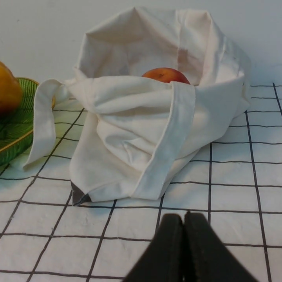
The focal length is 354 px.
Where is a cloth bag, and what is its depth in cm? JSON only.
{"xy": [144, 129], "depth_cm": 37.4}
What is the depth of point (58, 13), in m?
0.54
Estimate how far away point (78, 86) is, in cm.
39.6
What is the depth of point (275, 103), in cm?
54.3
